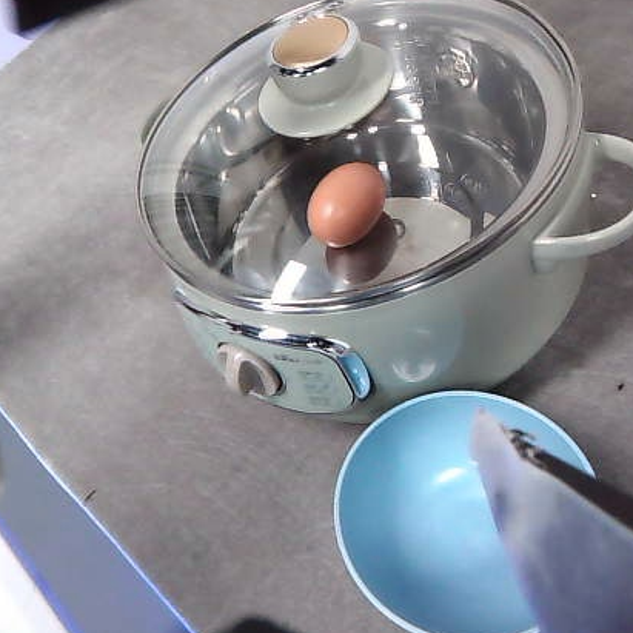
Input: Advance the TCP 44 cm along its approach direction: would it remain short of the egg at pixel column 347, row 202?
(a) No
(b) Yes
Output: a
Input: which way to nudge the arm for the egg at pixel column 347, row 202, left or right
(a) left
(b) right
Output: b
